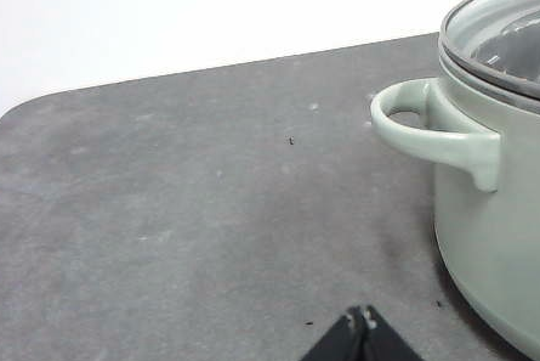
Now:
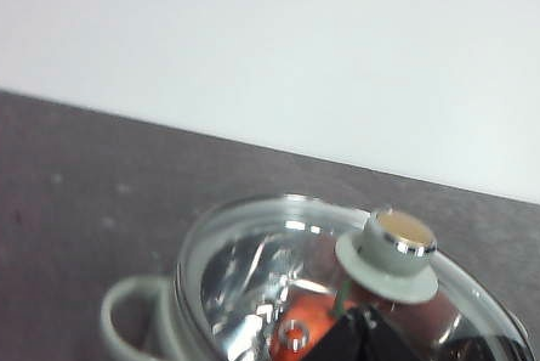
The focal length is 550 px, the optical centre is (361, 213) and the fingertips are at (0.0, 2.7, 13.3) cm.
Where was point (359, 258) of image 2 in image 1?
out of view
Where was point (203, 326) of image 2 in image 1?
[491, 75]
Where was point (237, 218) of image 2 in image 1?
[490, 8]
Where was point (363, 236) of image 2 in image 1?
out of view
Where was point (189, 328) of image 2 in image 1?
[478, 87]
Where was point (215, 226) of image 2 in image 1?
[469, 24]
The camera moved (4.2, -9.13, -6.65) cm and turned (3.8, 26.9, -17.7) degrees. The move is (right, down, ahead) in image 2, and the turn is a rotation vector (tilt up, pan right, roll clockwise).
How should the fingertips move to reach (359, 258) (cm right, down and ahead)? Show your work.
Match in image 1: out of view, so can't triangulate
Depth by eye ≈ 33.4 cm
Right of the camera = (x − centre x) × depth ÷ focal length = (359 − 361) × 33.4 ÷ 550 = -0.1 cm
Down from the camera = (y − centre y) × depth ÷ focal length = (258 − 213) × 33.4 ÷ 550 = 2.7 cm
Offset = (right, down, depth) − fingertips = (-0.1, 2.7, 33.4) − (0.0, 2.7, 13.3) = (-0.1, 0.0, 20.1) cm
Would the fingertips close on that exact spot? no
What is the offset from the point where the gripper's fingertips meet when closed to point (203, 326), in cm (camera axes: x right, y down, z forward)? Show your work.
Match in image 1: (491, 75)
Lens distortion: small
Without the rotation = (491, 75) rotated by (-3.8, -26.9, 17.7) degrees = (262, 120)
Shift in y = 120 − 326 = -206 px
Pixels from centre = 120 − 213 = -93 px
Depth = (focal length × move down − pixels from centre × move ahead) ÷ shift = (550 × (-9.13) − (-93) × (-6.65)) ÷ (-206) = (-5021.5 − 618.45) ÷ (-206) = -5639.95 ÷ (-206) = 27.4 cm
Right of the camera = (x − centre x) × depth ÷ focal length = (203 − 361) × 27.4 ÷ 550 = -7.9 cm
Down from the camera = (y − centre y) × depth ÷ focal length = (326 − 213) × 27.4 ÷ 550 = 5.6 cm
Offset = (right, down, depth) − fingertips = (-7.9, 5.6, 27.4) − (0.0, 2.7, 13.3) = (-7.9, 2.9, 14.1) cm
Would the fingertips close on that exact spot? no
